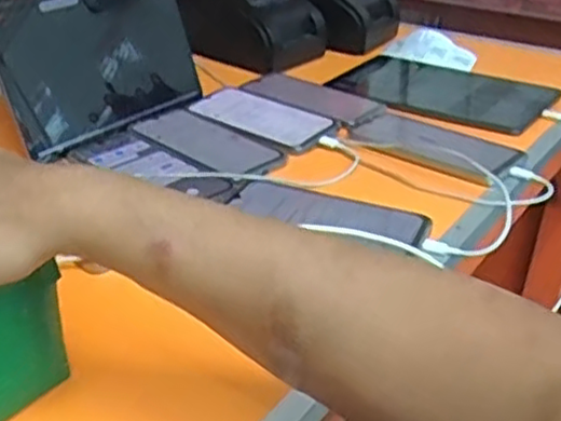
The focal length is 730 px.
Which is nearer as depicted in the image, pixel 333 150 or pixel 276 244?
pixel 276 244

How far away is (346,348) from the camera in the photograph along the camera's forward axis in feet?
1.086

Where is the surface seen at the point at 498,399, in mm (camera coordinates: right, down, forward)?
(93, 81, 317)

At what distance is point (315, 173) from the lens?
0.727m

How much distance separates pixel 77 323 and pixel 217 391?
0.105 meters

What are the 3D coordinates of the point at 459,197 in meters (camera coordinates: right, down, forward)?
(0.163, -0.012, 0.678)

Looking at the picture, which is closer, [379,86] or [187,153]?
[187,153]

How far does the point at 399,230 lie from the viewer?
0.625 m

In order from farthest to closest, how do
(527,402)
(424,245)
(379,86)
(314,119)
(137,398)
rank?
1. (379,86)
2. (314,119)
3. (424,245)
4. (137,398)
5. (527,402)

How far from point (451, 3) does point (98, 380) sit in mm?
1925

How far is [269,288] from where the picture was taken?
331 mm

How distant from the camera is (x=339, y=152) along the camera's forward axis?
2.418ft

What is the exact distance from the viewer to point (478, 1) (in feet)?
7.131

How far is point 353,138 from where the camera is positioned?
0.771 m

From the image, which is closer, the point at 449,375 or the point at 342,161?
the point at 449,375

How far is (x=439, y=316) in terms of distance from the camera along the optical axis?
1.069 ft

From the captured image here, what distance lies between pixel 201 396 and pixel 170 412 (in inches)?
0.82

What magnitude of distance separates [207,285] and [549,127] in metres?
0.659

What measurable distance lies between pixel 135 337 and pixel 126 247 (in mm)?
160

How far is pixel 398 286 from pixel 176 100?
568 millimetres

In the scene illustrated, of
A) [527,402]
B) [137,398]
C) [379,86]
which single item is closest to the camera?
[527,402]

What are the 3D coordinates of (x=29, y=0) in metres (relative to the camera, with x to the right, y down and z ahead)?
(-0.240, -0.201, 0.691)

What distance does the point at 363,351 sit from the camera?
33.0 centimetres
